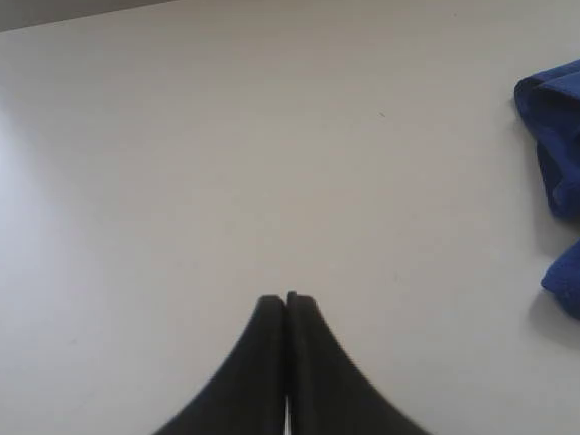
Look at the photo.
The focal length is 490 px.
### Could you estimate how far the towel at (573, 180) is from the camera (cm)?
28.3 cm from the camera.

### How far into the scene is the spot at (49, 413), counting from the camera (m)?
Close to 0.229 m.

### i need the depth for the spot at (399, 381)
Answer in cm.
Depth: 22.5 cm.

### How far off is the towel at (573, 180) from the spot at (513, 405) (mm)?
That's roughly 137 mm.

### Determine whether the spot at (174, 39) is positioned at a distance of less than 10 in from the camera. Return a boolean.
false

